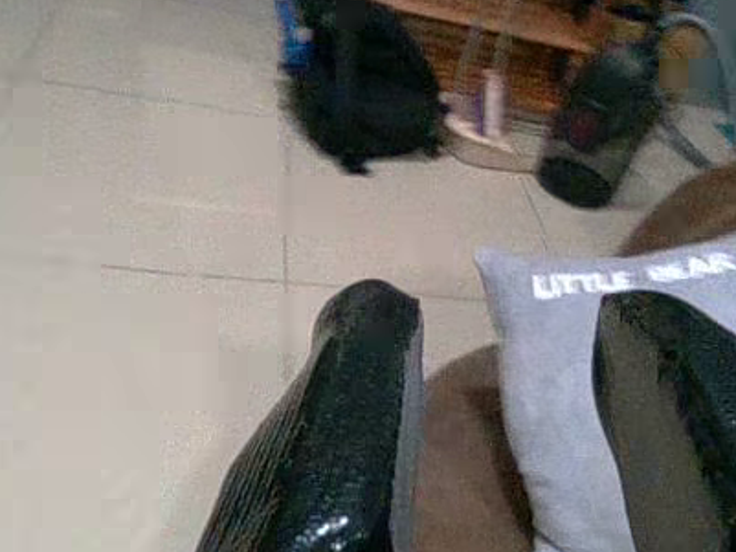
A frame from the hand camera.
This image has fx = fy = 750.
The range from the camera to the spot at [276, 430] is 0.067 meters.
The distance from the camera to the spot at [103, 433] is 1.010 meters.
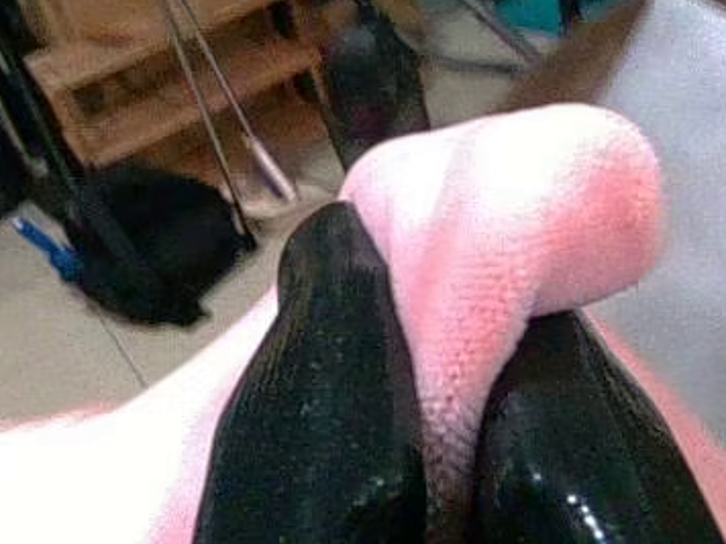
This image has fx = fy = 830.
The range from the camera to the spot at [576, 37] is 0.680 meters.
The distance from the camera to the spot at [547, 137] is 0.071 meters.
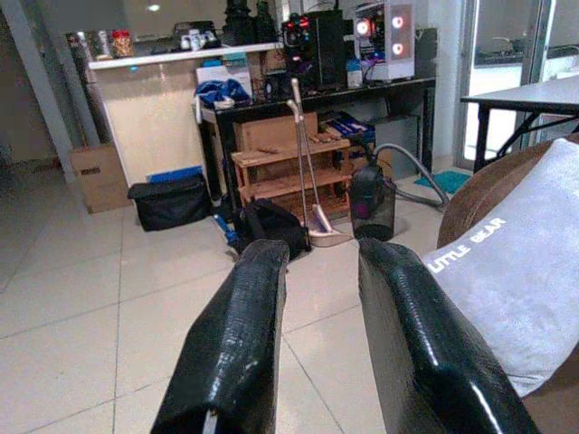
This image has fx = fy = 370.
The range from the camera to the spot at [261, 290] is 0.070 meters.
The distance from the camera to the spot at [140, 391] is 1.123 meters.
